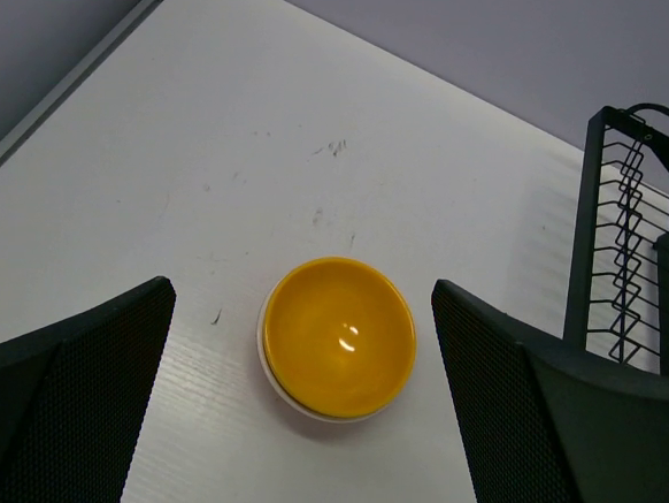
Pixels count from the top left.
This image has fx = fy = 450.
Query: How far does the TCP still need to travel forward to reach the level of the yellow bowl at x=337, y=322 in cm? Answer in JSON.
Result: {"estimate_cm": 8.6}
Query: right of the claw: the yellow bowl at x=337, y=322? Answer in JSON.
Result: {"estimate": true}
